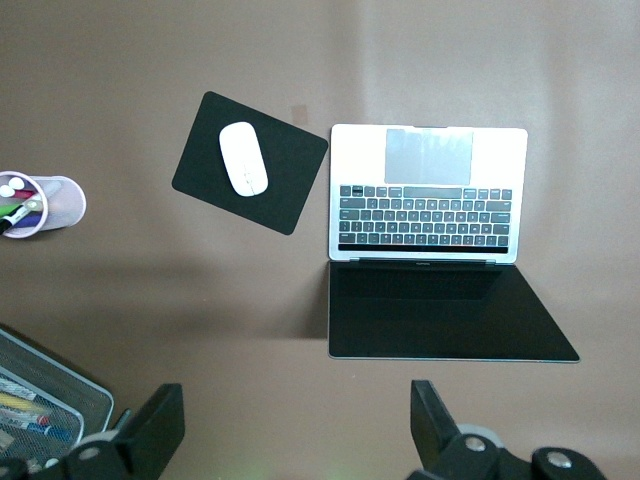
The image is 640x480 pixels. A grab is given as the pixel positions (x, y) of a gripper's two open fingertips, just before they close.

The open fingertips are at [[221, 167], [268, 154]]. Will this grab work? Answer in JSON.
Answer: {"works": true}

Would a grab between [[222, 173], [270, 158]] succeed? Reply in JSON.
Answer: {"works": true}

